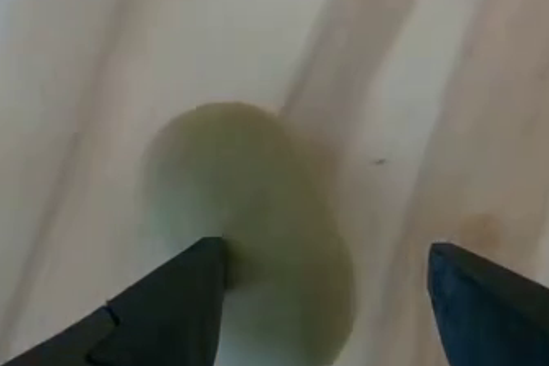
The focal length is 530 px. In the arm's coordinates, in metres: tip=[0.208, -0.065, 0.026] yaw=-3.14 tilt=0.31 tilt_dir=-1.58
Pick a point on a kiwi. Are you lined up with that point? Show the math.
Kiwi: pixel (249, 247)
Going straight down, the gripper lands at: (328, 262)
Error right in the picture ≈ -0.016 m
Error up in the picture ≈ 0.004 m
Picture right, in the arm's axes = (cos(yaw), sin(yaw)) = (cos(-3.14), sin(-3.14)) = (-1.000, -0.002)
Picture up, in the arm's axes = (-sin(yaw), cos(yaw)) = (0.002, -1.000)
Move = error right × picture right + error up × picture up = -0.016 × (-1.000, -0.002) + 0.004 × (0.002, -1.000) = (0.016, -0.004) m
Target = tip + move = (0.208, -0.065) + (0.016, -0.004) = (0.224, -0.069) m
Distance to move = √(0.016² + (-0.004)²) = 0.016 m
Lined up (within 0.02 m)? 0.016 < 0.02, so yes
